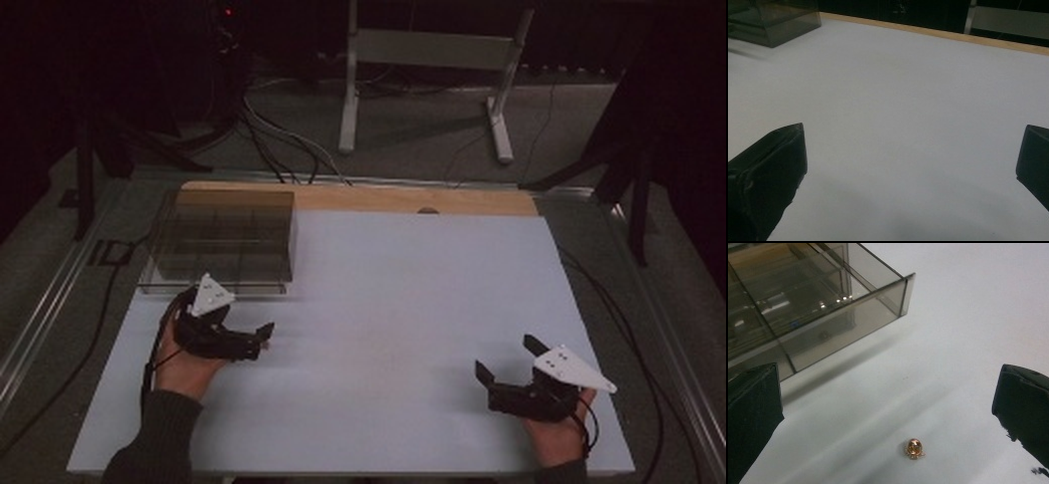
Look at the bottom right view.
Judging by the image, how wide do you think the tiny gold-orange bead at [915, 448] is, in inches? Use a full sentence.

From the image, the width of the tiny gold-orange bead at [915, 448] is estimated at 0.5 in.

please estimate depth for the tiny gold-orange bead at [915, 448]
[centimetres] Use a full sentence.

The depth of the tiny gold-orange bead at [915, 448] is 15.7 cm.

